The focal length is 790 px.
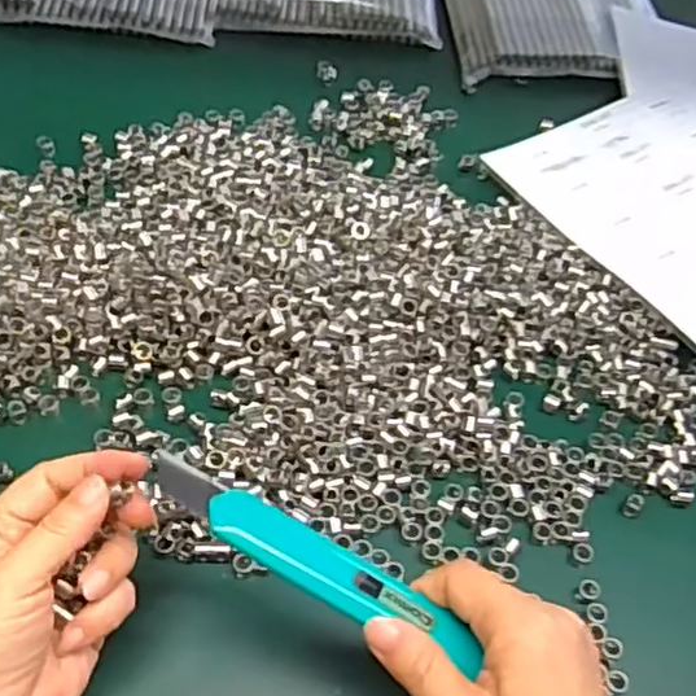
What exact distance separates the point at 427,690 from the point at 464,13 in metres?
0.601

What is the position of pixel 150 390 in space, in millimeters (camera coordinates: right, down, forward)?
(-110, 26, 449)

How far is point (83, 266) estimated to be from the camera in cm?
48.1

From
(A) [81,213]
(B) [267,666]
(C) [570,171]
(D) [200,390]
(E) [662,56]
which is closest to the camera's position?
(B) [267,666]

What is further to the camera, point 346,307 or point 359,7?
point 359,7

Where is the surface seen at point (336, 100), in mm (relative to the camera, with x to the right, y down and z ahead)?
(-8, -184, 635)

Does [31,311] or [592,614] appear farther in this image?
[31,311]

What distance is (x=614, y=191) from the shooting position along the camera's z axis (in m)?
0.566

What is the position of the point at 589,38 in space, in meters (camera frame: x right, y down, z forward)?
(0.200, -0.251, 0.691)

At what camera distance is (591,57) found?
0.677 m

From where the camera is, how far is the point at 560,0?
723mm

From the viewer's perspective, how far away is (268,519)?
305mm

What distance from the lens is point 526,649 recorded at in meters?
0.270

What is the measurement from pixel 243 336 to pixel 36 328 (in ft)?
0.373

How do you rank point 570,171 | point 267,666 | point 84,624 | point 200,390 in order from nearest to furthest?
point 84,624, point 267,666, point 200,390, point 570,171

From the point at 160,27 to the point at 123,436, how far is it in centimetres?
38.9

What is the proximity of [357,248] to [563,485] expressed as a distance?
7.60 inches

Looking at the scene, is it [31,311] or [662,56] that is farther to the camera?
[662,56]

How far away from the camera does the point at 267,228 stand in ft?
1.676

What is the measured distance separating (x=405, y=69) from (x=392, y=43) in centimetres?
3.5

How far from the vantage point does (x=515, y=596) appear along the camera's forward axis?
0.284 m

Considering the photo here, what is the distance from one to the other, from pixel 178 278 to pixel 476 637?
11.01 inches

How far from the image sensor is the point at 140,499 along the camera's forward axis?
0.327 meters
